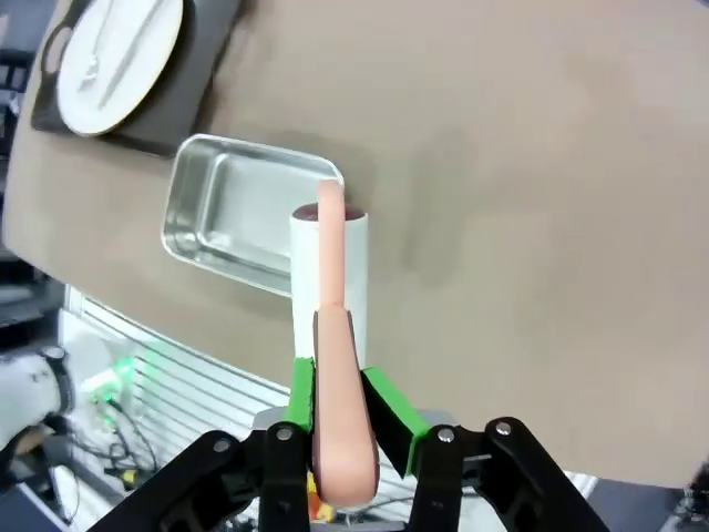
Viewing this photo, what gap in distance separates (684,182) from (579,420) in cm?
26.9

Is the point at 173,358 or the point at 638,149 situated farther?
the point at 173,358

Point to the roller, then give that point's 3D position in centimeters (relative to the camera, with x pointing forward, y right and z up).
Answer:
(328, 277), at (17.9, -1.2, -0.2)

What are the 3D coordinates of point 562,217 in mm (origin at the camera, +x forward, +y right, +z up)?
(342, 193, 51)

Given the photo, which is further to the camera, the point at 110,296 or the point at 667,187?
the point at 110,296

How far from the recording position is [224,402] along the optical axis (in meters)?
0.643

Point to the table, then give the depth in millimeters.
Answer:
(532, 222), 350 millimeters

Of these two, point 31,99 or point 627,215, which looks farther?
point 31,99

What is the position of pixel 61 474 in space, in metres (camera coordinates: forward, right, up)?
(0.793, -0.810, -0.557)

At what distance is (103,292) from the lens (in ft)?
1.647

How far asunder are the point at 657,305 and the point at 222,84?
52.6cm

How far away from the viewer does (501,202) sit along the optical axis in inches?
13.99

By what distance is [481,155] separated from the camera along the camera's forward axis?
35.5 centimetres

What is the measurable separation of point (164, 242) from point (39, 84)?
1.649 feet

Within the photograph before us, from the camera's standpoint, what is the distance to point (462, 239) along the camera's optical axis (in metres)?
0.369

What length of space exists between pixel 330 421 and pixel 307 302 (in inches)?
4.06

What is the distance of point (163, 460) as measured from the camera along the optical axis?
70.9 centimetres

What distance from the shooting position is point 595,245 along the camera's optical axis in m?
0.336

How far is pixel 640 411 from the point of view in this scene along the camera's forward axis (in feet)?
1.105
